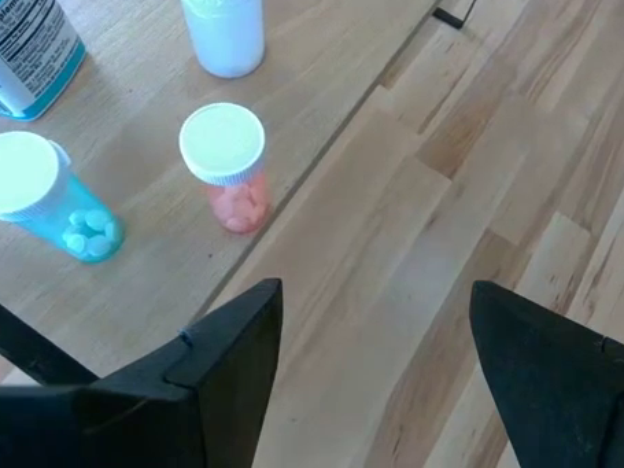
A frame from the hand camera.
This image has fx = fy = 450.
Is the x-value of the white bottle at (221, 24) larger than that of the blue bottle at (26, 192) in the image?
yes
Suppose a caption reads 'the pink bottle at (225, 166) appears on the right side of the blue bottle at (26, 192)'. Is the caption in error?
no
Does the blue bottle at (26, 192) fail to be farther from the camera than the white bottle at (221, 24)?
yes
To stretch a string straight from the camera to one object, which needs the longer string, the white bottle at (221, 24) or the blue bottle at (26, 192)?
the white bottle
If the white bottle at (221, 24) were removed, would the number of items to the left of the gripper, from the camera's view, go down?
yes
